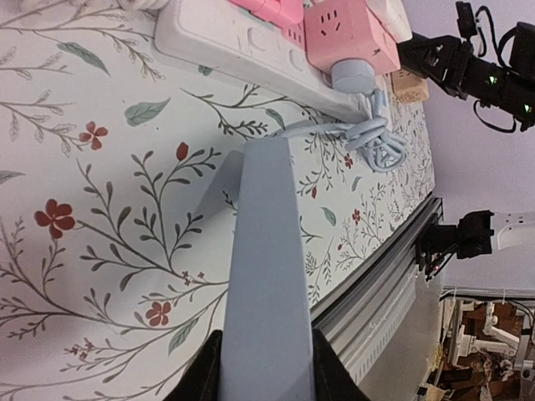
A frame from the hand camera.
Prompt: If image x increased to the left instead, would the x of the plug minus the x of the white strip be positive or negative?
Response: negative

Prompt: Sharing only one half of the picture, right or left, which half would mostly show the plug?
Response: right

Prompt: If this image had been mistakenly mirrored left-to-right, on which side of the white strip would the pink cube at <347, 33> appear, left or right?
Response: left

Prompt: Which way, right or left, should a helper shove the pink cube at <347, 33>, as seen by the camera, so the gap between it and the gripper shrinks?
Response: left

